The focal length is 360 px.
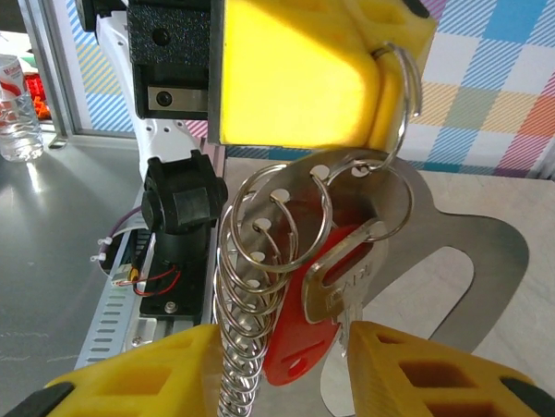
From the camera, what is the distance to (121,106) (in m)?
0.672

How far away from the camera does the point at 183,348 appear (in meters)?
0.078

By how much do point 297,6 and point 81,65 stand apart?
673 mm

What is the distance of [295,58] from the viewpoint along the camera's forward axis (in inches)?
2.68

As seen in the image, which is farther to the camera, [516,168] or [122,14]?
[516,168]

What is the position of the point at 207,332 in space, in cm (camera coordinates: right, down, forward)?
(-1.6, 2.9, 8.5)

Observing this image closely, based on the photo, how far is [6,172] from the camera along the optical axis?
0.568 meters

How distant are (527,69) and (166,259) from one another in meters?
0.732

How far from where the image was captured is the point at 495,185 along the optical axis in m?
0.735

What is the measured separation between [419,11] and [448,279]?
1.641 feet

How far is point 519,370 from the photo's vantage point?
41.8cm

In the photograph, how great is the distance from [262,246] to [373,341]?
1.27 inches

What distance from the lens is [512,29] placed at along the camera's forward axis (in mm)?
629

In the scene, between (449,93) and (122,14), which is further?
(449,93)

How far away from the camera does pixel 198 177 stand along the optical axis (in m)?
0.392

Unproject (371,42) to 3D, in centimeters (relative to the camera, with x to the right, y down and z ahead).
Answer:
(1.8, -3.2, 6.9)

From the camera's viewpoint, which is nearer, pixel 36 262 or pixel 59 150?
pixel 36 262
